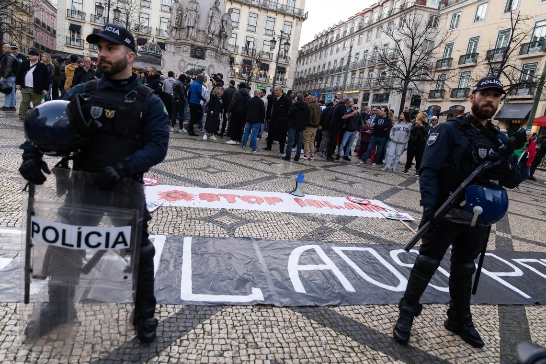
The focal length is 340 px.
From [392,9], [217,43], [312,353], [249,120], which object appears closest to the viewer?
[312,353]

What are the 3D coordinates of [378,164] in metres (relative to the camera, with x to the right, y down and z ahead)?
(3.30, -0.53, 10.75)

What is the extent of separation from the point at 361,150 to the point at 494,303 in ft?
29.6

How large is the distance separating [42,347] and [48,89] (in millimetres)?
8753

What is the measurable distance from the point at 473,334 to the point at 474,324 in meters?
0.29

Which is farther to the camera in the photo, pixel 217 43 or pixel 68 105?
pixel 217 43

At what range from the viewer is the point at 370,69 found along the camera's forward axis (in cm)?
4344

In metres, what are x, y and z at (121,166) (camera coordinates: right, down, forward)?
(-0.74, -0.08, 1.68)

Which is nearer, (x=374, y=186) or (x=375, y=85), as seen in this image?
(x=374, y=186)

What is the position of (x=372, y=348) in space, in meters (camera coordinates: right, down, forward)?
(0.63, 1.06, 2.20)

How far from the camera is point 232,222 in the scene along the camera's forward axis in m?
3.93

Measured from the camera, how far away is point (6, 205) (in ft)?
11.3

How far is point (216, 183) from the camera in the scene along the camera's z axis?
544cm

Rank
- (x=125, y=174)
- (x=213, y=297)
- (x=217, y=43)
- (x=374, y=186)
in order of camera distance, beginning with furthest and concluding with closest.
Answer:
(x=217, y=43) > (x=374, y=186) > (x=213, y=297) > (x=125, y=174)

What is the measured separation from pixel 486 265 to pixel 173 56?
53.0 ft

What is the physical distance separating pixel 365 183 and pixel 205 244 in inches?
193

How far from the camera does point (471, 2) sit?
3098 cm

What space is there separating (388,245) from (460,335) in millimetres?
1478

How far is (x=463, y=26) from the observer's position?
1252 inches

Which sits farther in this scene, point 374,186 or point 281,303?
point 374,186

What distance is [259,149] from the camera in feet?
32.3

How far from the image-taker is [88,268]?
5.75ft

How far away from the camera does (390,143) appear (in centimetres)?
970
